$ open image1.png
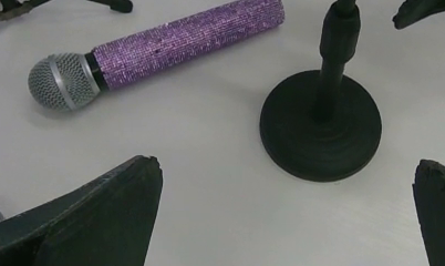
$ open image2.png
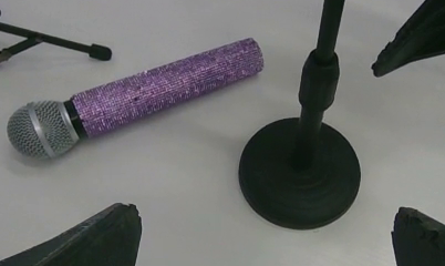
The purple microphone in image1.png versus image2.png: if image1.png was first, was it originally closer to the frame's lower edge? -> No
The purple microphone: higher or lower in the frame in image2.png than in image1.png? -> Lower
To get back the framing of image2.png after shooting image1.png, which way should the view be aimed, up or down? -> Up
